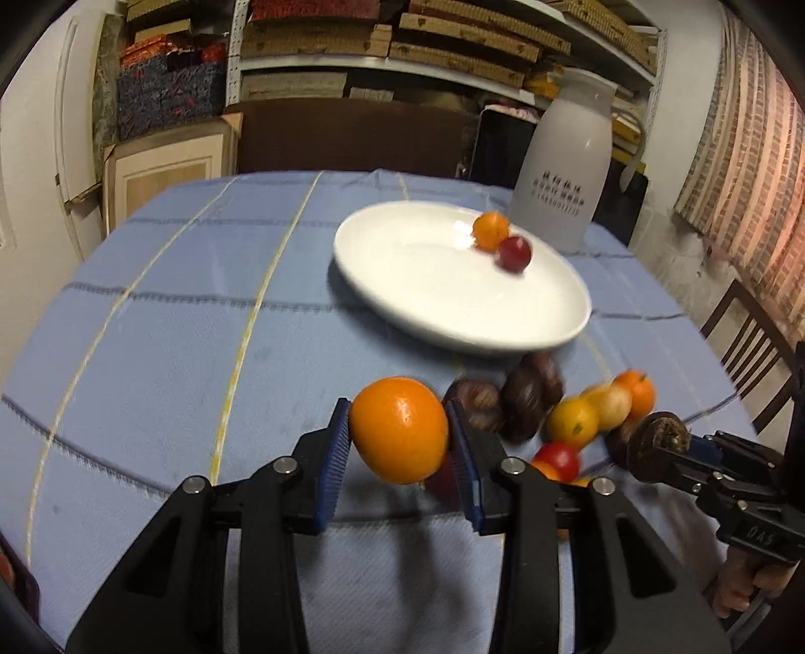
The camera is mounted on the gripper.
Prompt: Along the camera's depth axis, is the white jug closer or farther than the orange-yellow fruit at (571, 423)?
Response: farther

Prompt: Is the orange fruit at (398, 421) more than 0.02 m wide? Reply YES or NO.
Response: YES

Prompt: The orange-yellow fruit at (571, 423) stays where it is. Does the white plate at (412, 259) need to be moved left or right to reach it?
Response: right

Prompt: In camera-relative terms, what left/right, up/down and forward/back movement carries the white plate at (412, 259) to the position of the white jug at (566, 166)? (Unit: m) Count left and down and forward as positive.
Response: (-0.223, -0.158, 0.028)

Prompt: In the image, going from the orange-yellow fruit at (571, 423) to the white plate at (412, 259), is the direction up or down?
Response: up

Prompt: hey, quick one: if someone slid the orange fruit at (398, 421) over to the white plate at (412, 259), would it be getting closer to the camera or farther from it?
Response: farther

